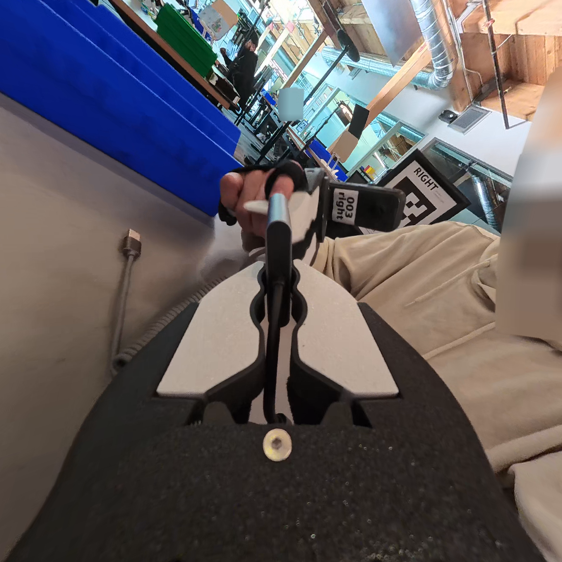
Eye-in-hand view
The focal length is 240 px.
1. Depth of point (527, 514) from the viewer? Use meters.
Relative to the camera, point (527, 514) sits at a depth of 0.258 m.
2. How far is point (301, 155) from me, looking through this camera? Use meters.
The camera is separated from point (301, 155) by 2.966 m.
3. Distance of point (514, 373) from the lens? Use meters.
The distance from the camera to point (514, 373) is 0.331 m.
4. Which is closer to where the photo was taken from, point (461, 102) or point (384, 378)?
Measured from the camera, the closer of point (461, 102) and point (384, 378) is point (384, 378).
5. Estimate the real-world distance between point (307, 370) and point (461, 102). Use meters.
The distance of point (307, 370) from point (461, 102) is about 5.458 m.
6. Tell me how far into the scene point (183, 373) sits, measured from the camera. Use meters.
From where the picture was taken, point (183, 373) is about 0.067 m away.
7. Checking: how far is point (307, 370) from my camera right now? Use meters.
Point (307, 370) sits 0.069 m from the camera.
